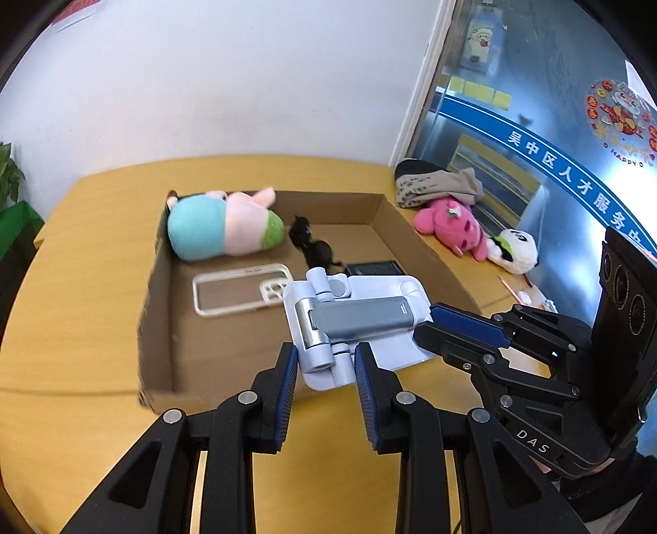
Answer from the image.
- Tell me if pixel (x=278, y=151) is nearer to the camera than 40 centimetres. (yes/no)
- no
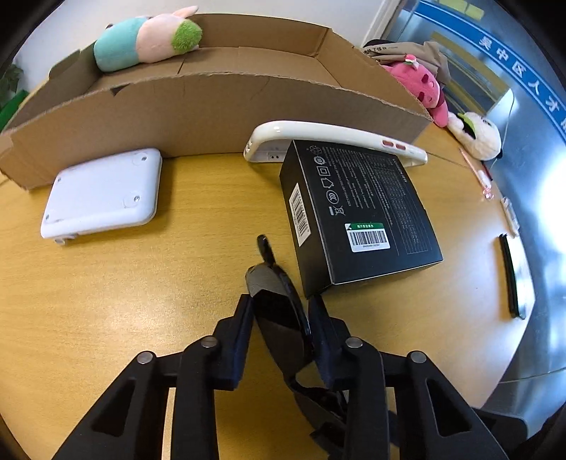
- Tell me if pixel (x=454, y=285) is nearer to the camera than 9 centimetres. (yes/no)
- no
